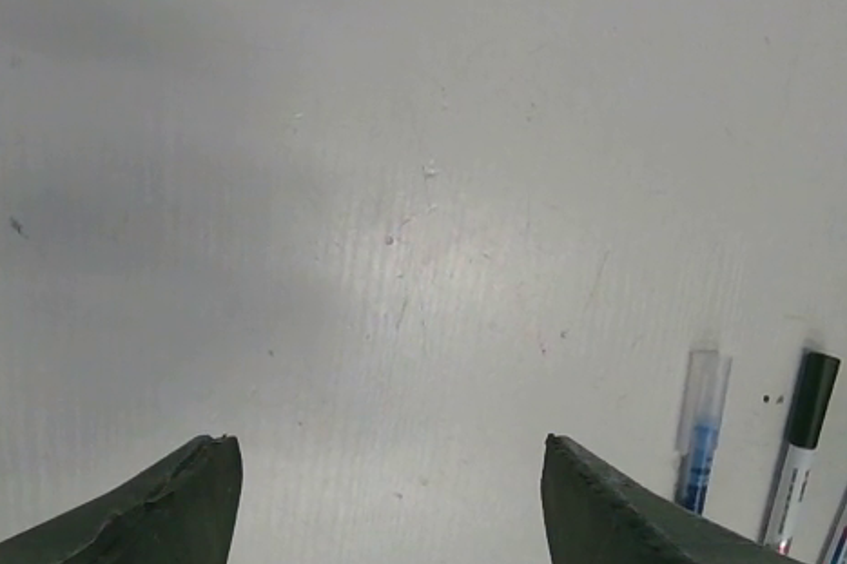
Q1. To keep clear of the blue pen at (699, 428), should the operator jog the gripper to the left or right, as seen in the camera image?
A1. Left

Q2. Would the horizontal pixel coordinate of the centre be larger than that of the black-capped pen at (800, 423)?
A2. No

